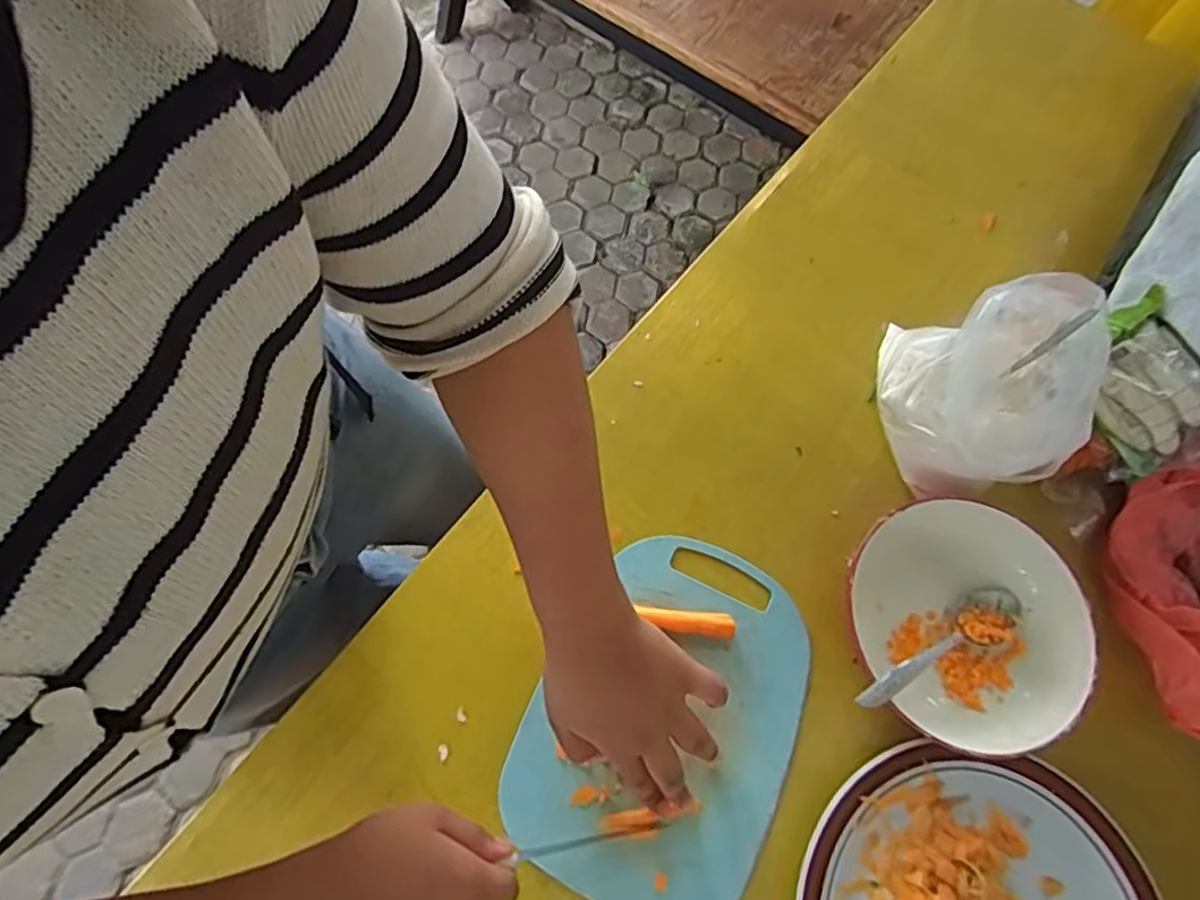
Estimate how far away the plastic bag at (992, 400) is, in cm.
52.8
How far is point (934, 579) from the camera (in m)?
0.482
